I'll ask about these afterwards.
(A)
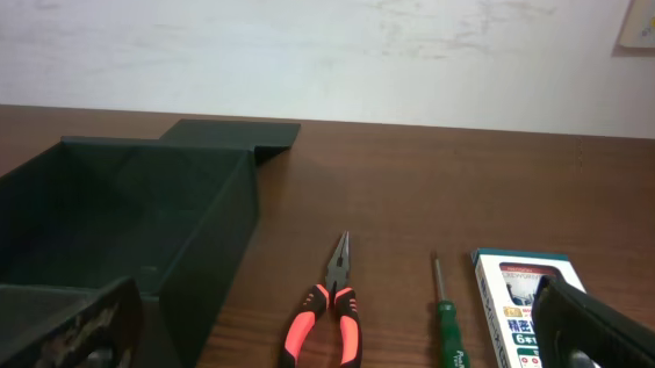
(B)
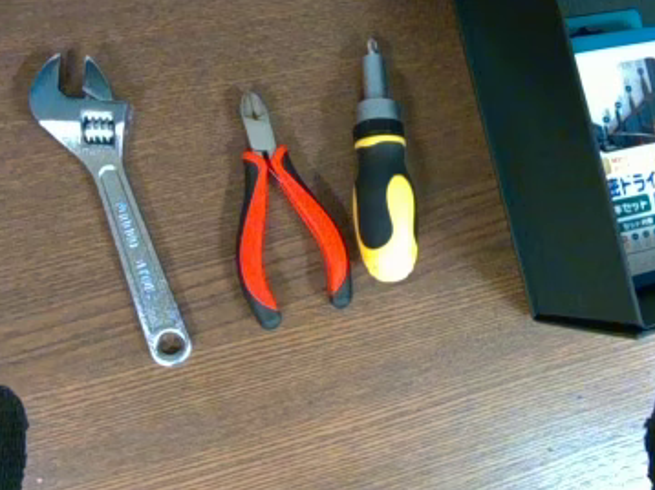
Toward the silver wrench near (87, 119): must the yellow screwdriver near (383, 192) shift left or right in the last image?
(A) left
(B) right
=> (A)
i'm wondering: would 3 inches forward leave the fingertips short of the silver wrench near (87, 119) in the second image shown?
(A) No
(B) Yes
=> (B)
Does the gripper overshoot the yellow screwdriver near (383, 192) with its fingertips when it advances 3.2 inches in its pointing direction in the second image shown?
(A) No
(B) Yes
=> (A)
